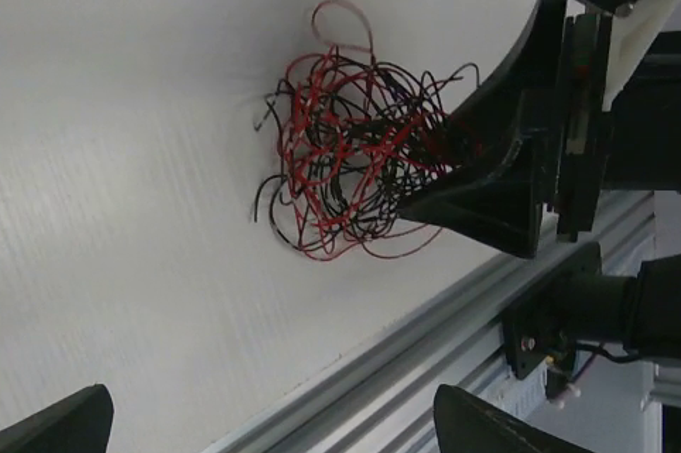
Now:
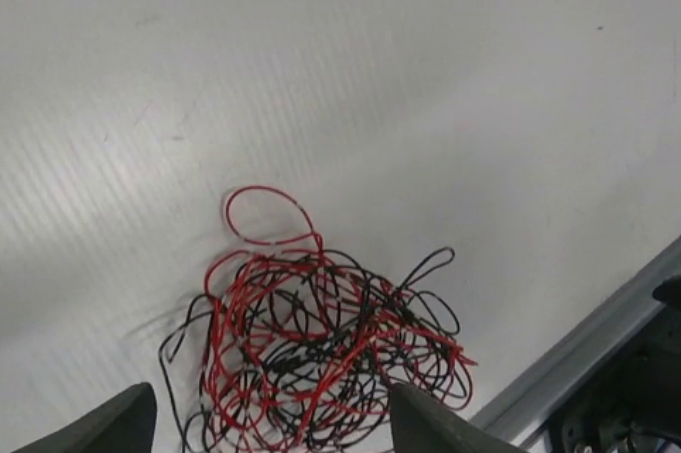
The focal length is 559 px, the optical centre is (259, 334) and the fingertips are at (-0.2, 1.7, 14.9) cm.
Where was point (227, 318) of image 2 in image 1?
[302, 105]
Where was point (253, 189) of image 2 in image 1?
[334, 4]
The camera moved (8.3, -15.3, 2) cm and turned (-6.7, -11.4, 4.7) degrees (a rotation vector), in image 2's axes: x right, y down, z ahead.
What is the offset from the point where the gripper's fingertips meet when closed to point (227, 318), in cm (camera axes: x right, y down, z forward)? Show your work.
Match in image 1: (302, 105)
Lens distortion: small
With the camera's turn undone = (302, 105) rotated by (6.7, 11.4, -4.7) degrees = (399, 7)
Parallax in y = 7 - 318 = -311 px
Pixels from centre = 7 - 334 = -327 px
Depth = (focal length * move down - pixels from centre * move ahead) / parallax = (559 * (-15.3) - (-327) * 2) / (-311) = (-8552.7 - (-654)) / (-311) = -7898.7 / (-311) = 25.4 cm
Right of the camera = (x - centre x) * depth / focal length = (227 - 259) * 25.4 / 559 = -1.5 cm
Down from the camera = (y - centre y) * depth / focal length = (318 - 334) * 25.4 / 559 = -0.7 cm
Offset = (right, down, depth) - fingertips = (-1.5, -0.7, 25.4) - (-0.2, 1.7, 14.9) = (-1.3, -2.4, 10.5) cm
Between the fingers? no
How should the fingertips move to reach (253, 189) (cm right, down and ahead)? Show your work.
Match in image 1: (334, 4)
Lens distortion: small
With the camera's turn undone = (334, 4) rotated by (6.7, 11.4, -4.7) degrees = (429, -120)
Parallax in y = -120 - 189 = -309 px
Pixels from centre = -120 - 334 = -454 px
Depth = (focal length * move down - pixels from centre * move ahead) / parallax = (559 * (-15.3) - (-454) * 2) / (-309) = (-8552.7 - (-908)) / (-309) = -7644.7 / (-309) = 24.7 cm
Right of the camera = (x - centre x) * depth / focal length = (253 - 259) * 24.7 / 559 = -0.3 cm
Down from the camera = (y - centre y) * depth / focal length = (189 - 334) * 24.7 / 559 = -6.4 cm
Offset = (right, down, depth) - fingertips = (-0.3, -6.4, 24.7) - (-0.2, 1.7, 14.9) = (-0.1, -8.1, 9.8) cm
Between the fingers? no
